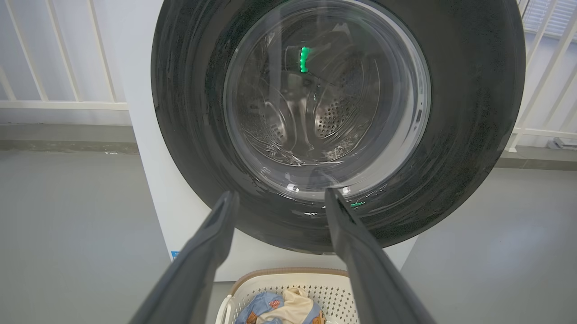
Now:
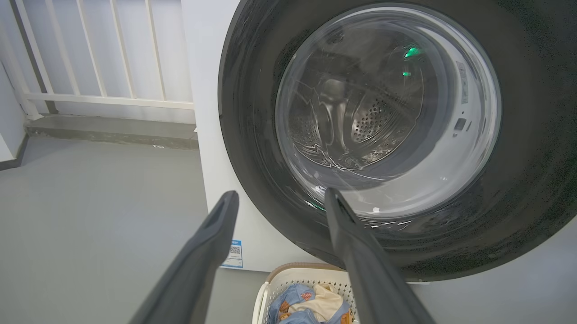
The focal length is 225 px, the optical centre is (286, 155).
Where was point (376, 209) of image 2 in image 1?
hidden
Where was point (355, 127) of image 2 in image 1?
[318, 122]
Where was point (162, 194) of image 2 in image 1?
[114, 206]
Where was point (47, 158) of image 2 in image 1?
out of view
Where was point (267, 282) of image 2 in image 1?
[230, 295]
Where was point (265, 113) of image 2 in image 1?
[214, 110]
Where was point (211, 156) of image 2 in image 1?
[157, 162]
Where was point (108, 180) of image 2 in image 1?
[52, 194]
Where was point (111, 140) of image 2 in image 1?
[56, 149]
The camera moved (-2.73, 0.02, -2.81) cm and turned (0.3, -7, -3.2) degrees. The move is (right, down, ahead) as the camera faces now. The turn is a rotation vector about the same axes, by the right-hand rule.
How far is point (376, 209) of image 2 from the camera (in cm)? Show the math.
Same point in image 1: hidden, so can't triangulate
Depth ≈ 46.3 cm
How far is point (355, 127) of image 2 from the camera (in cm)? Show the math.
Same point in image 1: (318, 122)
Lens distortion: small
With the camera's turn undone = (318, 122) rotated by (-0.3, 7, 3.2) degrees = (348, 125)
Parallax in x = 348 - 355 = -7 px, too small to triangulate
Depth ≈ 41.7 cm
